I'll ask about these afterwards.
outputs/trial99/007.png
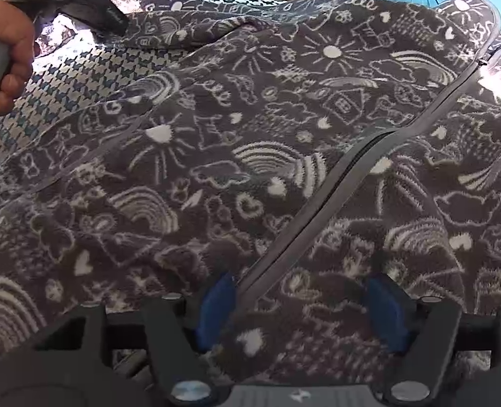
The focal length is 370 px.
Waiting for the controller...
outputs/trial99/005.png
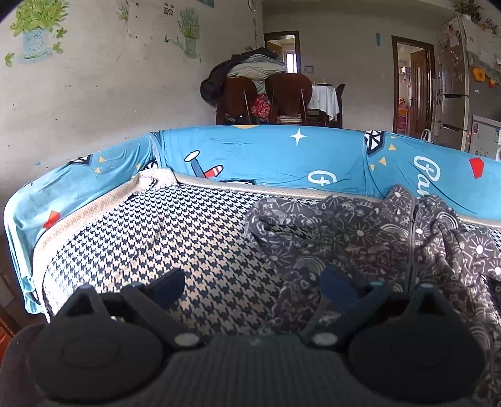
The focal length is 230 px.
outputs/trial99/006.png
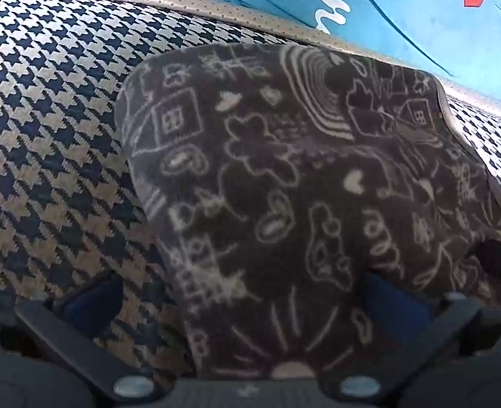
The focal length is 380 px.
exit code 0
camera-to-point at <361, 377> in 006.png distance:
6 cm.
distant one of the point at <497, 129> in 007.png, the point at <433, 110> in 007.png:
The point at <433, 110> in 007.png.
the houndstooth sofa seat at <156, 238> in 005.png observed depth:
46 cm.
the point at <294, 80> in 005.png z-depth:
151 cm.
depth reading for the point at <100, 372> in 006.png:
6 cm.
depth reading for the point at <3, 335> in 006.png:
8 cm.
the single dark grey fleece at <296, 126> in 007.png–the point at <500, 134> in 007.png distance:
14 cm.
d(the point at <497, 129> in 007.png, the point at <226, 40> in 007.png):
23 cm.
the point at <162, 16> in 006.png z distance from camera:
33 cm.
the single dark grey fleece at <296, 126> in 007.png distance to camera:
24 cm.
